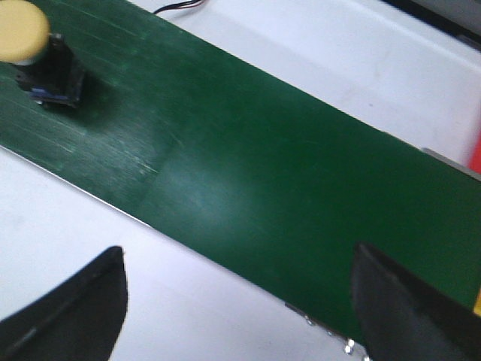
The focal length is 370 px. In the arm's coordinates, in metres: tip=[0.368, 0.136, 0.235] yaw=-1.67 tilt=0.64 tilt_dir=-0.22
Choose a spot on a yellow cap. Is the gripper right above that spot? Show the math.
Yellow cap: pixel (24, 24)
Where the gripper would land: (225, 276)
Gap right in the picture ≈ -0.115 m
Gap up in the picture ≈ 0.137 m
Picture right, in the arm's axes = (cos(yaw), sin(yaw)) = (cos(-1.67), sin(-1.67)) = (-0.099, -0.995)
Picture up, in the arm's axes = (-sin(yaw), cos(yaw)) = (0.995, -0.099)
Move = gap right · picture right + gap up · picture up = -0.115 · (-0.099, -0.995) + 0.137 · (0.995, -0.099) = (0.148, 0.101) m
Goal = tip + move = (0.368, 0.136) + (0.148, 0.101) = (0.516, 0.237) m
Distance to move = √(0.148² + 0.101²) = 0.179 m
Lined up (within 0.02 m)? 0.179 ≥ 0.02, so no
